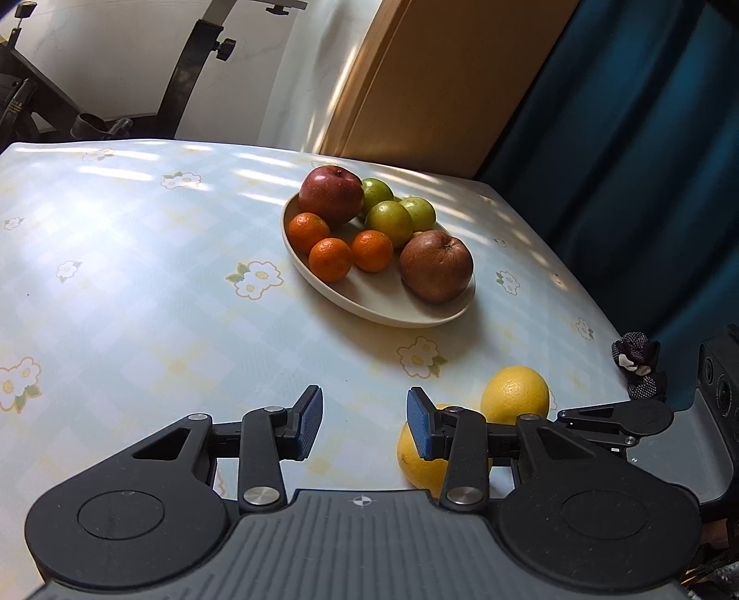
For the shiny red apple @ [332, 192], the width is 60 millimetres.
From where the picture was taken, the shiny red apple @ [332, 192] is about 289 millimetres away.
